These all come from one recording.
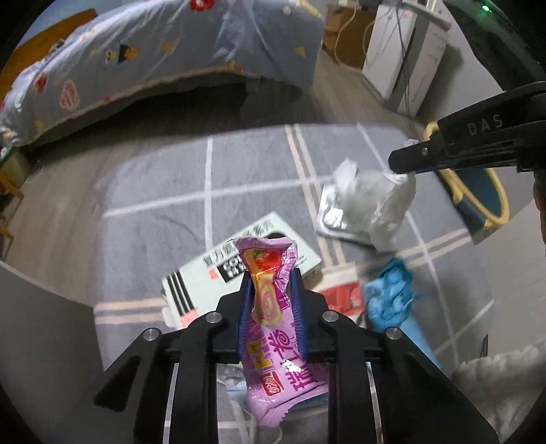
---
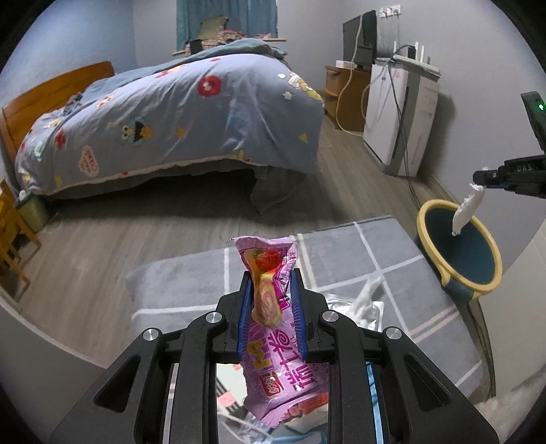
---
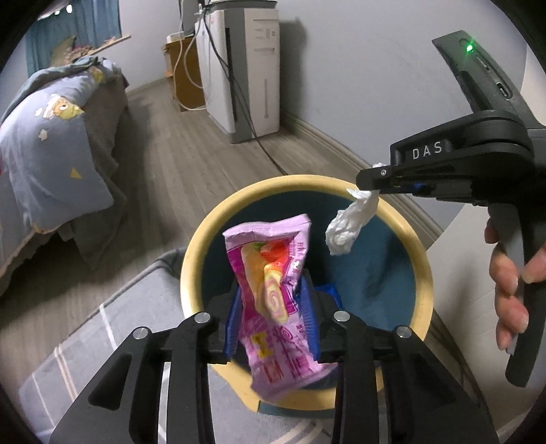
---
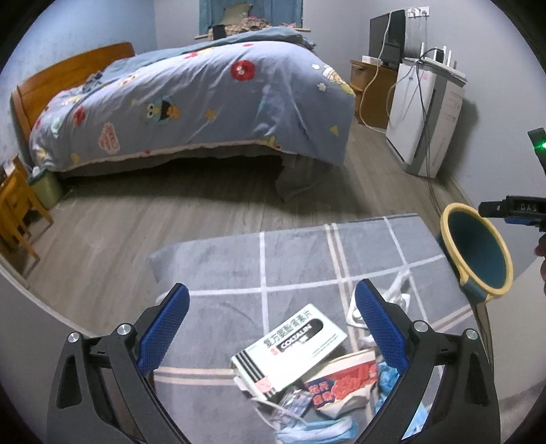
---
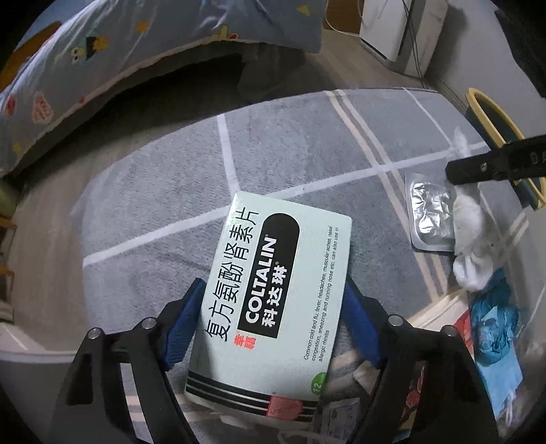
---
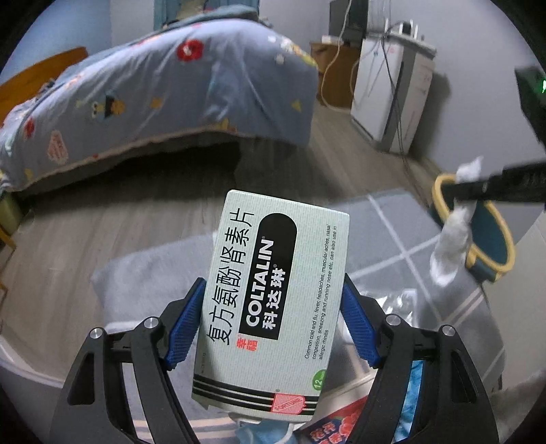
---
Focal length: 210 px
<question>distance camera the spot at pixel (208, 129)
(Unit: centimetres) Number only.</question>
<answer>53.0</answer>
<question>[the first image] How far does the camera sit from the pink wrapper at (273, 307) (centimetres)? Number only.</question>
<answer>10.5</answer>
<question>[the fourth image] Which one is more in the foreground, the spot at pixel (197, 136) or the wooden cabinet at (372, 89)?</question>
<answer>spot at pixel (197, 136)</answer>
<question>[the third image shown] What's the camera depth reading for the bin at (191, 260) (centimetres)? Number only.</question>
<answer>19.2</answer>
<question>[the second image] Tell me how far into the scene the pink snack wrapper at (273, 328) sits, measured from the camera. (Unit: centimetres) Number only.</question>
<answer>9.7</answer>
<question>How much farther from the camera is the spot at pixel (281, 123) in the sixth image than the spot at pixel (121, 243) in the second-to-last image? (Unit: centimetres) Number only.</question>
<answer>39.1</answer>
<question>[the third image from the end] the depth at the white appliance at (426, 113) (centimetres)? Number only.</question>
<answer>67.7</answer>
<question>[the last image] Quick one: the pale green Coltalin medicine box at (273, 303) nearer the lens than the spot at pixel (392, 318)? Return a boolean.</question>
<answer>false</answer>
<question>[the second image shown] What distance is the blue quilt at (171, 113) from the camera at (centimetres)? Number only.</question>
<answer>56.1</answer>
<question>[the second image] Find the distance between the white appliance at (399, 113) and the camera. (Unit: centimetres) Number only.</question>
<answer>74.5</answer>
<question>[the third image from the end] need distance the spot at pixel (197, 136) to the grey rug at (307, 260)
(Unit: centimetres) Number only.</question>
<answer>57.5</answer>
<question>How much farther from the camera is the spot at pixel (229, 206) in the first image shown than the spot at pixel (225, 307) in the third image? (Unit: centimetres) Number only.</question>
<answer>14.8</answer>
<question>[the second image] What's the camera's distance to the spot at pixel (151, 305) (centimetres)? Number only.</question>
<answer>27.6</answer>
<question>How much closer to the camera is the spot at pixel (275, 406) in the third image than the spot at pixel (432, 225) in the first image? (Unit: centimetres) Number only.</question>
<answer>11.6</answer>
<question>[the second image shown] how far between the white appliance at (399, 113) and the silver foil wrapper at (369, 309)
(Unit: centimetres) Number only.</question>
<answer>91.6</answer>
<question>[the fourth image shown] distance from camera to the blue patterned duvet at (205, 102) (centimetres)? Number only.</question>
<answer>57.2</answer>
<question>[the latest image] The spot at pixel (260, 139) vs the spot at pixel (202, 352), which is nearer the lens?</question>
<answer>spot at pixel (202, 352)</answer>
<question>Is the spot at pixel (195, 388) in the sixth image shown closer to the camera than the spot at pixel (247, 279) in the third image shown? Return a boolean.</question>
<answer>true</answer>
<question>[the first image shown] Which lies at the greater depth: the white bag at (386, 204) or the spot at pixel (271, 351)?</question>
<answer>white bag at (386, 204)</answer>
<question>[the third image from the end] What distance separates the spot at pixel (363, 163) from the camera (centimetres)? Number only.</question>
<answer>97.5</answer>
